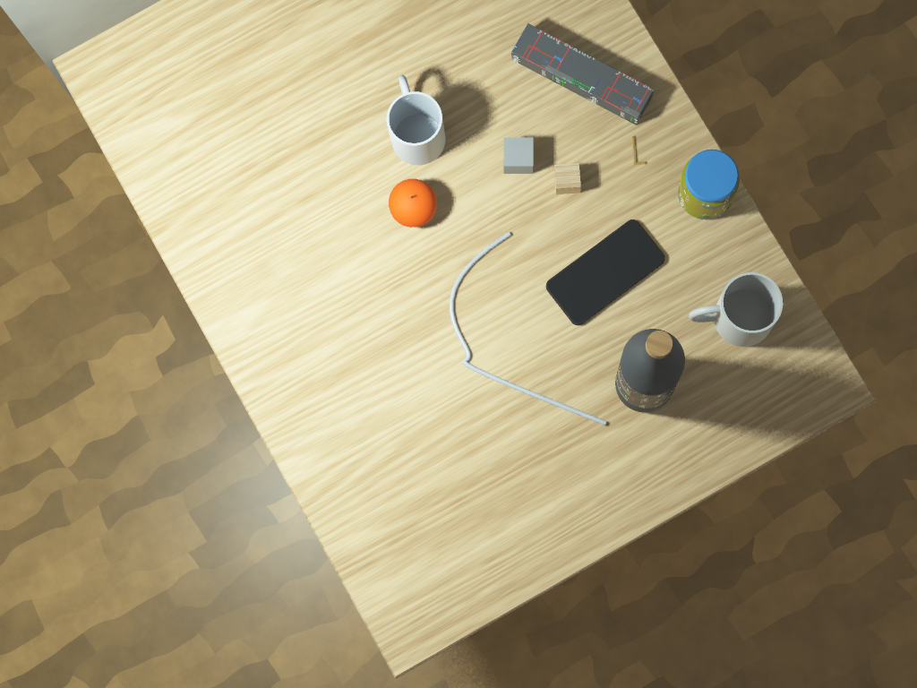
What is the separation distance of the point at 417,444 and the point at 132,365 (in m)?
0.94

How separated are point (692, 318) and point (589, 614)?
88.1 centimetres

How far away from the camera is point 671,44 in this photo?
344.2cm

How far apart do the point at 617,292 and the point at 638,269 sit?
0.04 metres

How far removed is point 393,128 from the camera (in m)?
2.64

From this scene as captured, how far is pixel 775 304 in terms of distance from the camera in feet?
8.34

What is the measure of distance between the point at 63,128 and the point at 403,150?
3.476 feet

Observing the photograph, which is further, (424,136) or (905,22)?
(905,22)

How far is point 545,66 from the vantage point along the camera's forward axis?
2634 mm

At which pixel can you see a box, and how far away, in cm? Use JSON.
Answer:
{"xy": [582, 73], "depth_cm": 263.0}

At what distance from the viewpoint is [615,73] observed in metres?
2.63

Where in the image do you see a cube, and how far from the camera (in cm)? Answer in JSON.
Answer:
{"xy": [518, 155], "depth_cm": 261.0}

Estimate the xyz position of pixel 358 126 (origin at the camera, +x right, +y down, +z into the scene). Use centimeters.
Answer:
(-13.3, -28.8, 266.4)

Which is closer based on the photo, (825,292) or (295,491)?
(295,491)

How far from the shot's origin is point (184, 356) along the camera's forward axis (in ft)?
11.09

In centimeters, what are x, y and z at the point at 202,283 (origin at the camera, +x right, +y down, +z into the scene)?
(-33.6, -7.9, 263.5)

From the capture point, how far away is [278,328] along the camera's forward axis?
103.21 inches

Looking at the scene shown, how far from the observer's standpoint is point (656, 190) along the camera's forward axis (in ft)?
8.65
